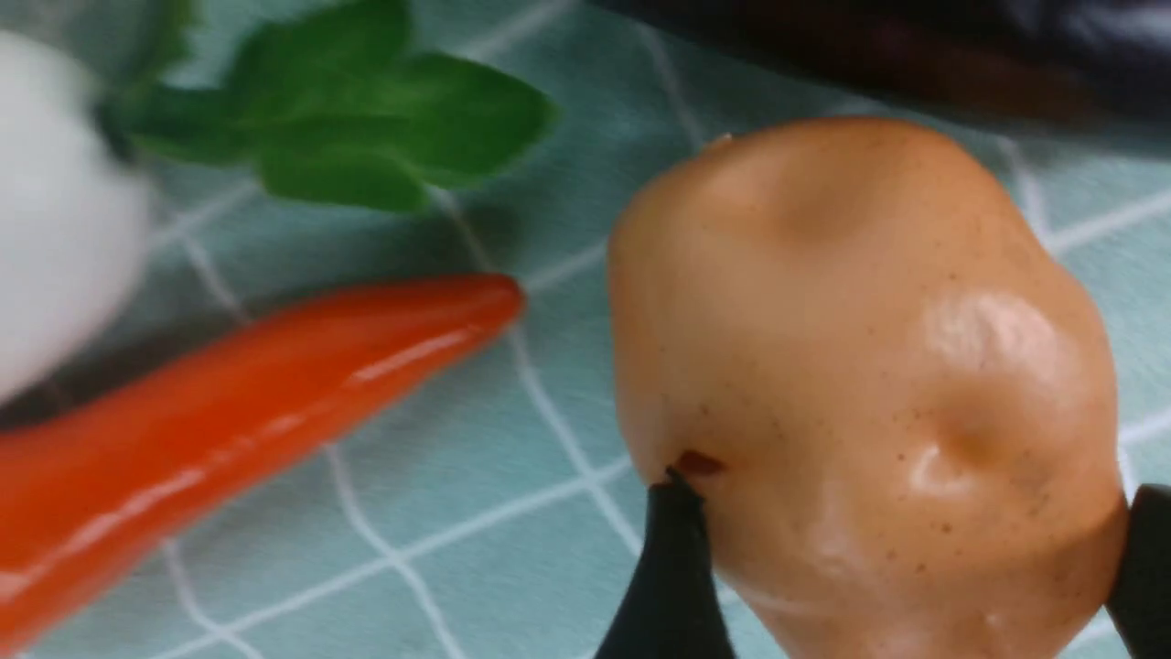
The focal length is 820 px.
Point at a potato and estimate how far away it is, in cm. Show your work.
Pixel: (861, 348)
Opposite edges: (617, 388), (1116, 388)
Apparent size = 1116 - 617 = 499 px
True size ≈ 6.3 cm
Distance from the camera = focal length × true size / apparent size = 820 × 6.3 / 499 = 10.4 cm
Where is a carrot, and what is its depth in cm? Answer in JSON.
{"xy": [229, 402], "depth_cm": 14.3}
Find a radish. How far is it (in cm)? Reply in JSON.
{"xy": [54, 238], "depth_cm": 12.5}
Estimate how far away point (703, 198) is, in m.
0.107
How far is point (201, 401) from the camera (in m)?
0.144
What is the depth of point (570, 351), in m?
0.155
